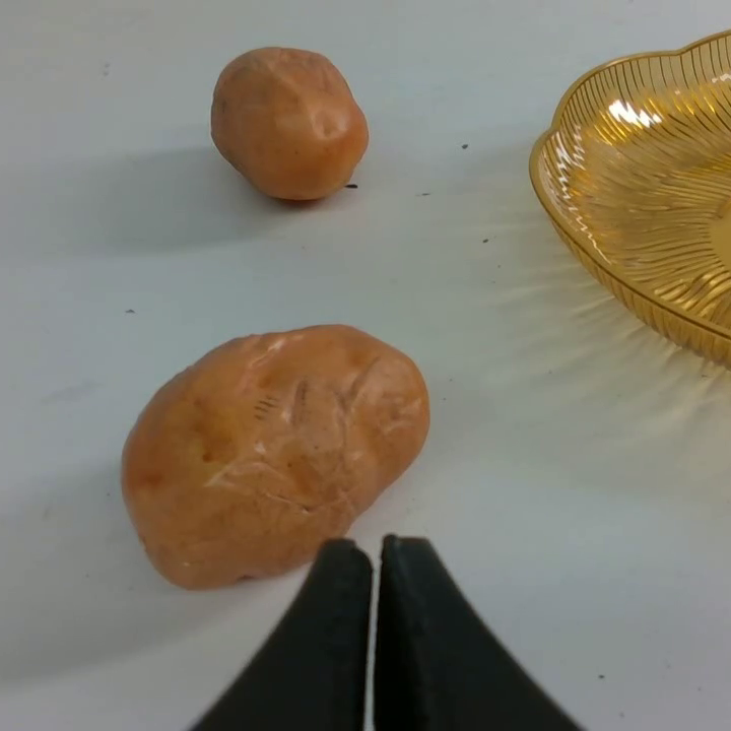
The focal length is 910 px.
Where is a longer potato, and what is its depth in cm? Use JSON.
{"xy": [273, 452], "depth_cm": 22.9}
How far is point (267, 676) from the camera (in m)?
0.082
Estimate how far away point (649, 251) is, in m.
0.365
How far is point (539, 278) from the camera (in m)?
0.368
